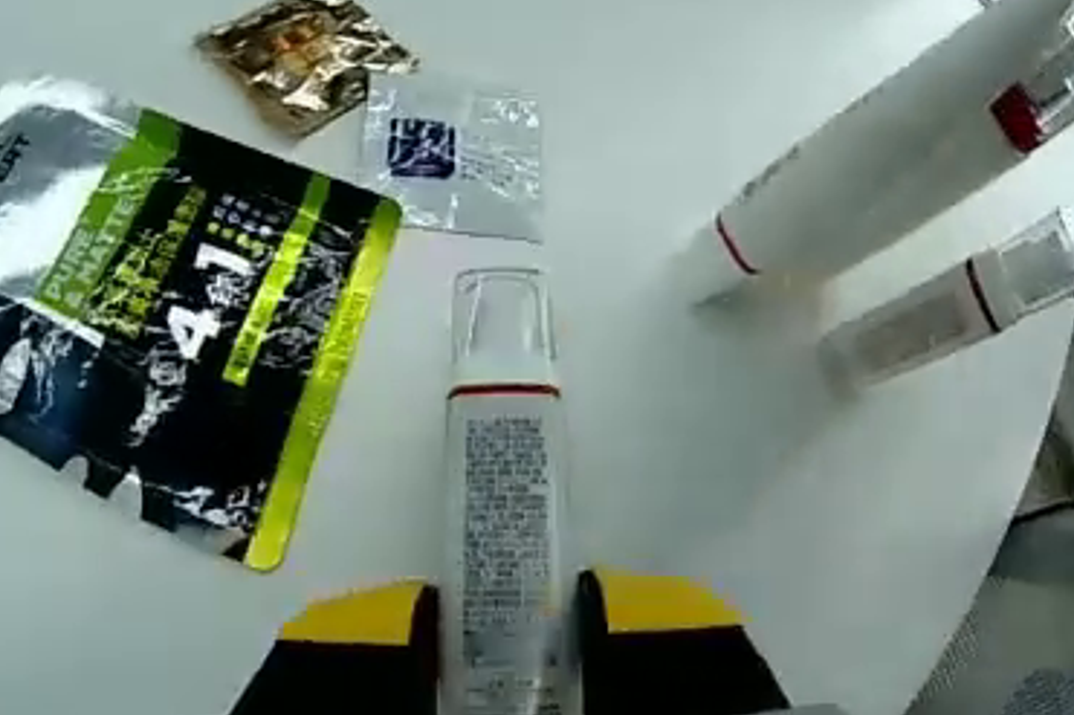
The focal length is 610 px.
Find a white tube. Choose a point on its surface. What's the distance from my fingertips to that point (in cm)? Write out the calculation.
Where the fingertips would meet: at (494, 532), depth ≈ 12.4 cm
White tube: at (513, 603), depth ≈ 10.5 cm
Ahead = object depth − fingertip depth = 10.5 − 12.4 = -1.9 cm
Right of the fingertips ≈ 0.4 cm
Down from the fingertips ≈ 0.7 cm
Straight-line distance = √(ahead² + right² + down²) = √((-1.9)² + 0.4² + 0.7²) = 2.1 cm
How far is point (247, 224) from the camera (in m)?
0.175
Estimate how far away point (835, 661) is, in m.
0.185
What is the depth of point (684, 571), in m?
0.181
